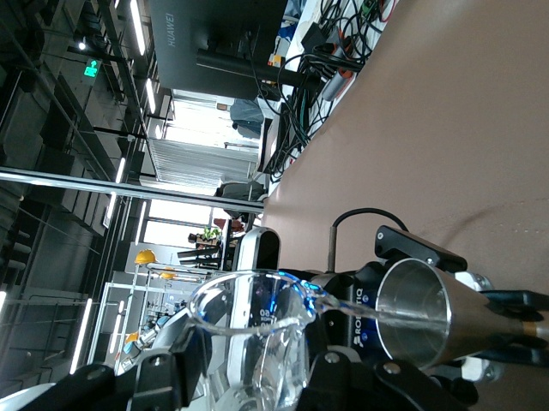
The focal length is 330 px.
pixel (329, 389) range from camera	9.3 cm
closest to lens, pixel (502, 58) or pixel (181, 61)	pixel (502, 58)
pixel (310, 194) depth (from camera)	79.7 cm
viewer distance to pixel (455, 318)	15.3 cm
